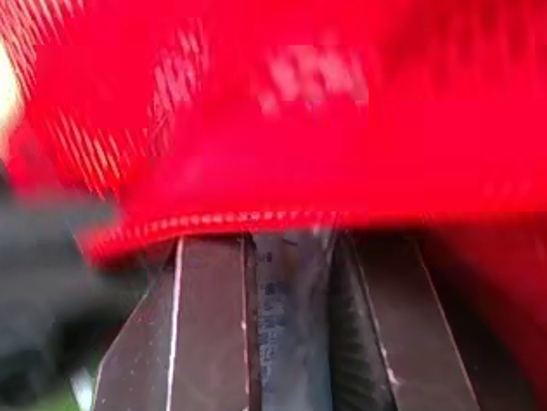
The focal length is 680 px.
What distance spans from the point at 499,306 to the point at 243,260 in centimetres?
2.8

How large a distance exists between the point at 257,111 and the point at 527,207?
0.036 metres

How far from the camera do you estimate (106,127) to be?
116mm

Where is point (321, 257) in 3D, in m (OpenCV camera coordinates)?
(0.005, 0.006, 0.078)

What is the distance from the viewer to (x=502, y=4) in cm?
6.7

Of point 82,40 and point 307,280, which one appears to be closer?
point 307,280

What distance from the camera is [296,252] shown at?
7.8cm

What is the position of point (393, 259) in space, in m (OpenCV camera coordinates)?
(0.012, 0.005, 0.071)

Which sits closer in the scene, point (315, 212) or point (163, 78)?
point (315, 212)

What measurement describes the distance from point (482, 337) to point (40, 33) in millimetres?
88

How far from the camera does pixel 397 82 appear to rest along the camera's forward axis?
0.076m

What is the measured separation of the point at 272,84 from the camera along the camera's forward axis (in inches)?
3.38

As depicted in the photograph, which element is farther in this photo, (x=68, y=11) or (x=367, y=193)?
(x=68, y=11)

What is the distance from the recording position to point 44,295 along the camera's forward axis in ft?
0.306

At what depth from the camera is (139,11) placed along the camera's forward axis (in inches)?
3.92

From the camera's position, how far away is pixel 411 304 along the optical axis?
0.221 ft

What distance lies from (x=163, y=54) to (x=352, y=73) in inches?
1.37

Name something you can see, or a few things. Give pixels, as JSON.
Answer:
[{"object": "clear packet", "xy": [291, 340]}]
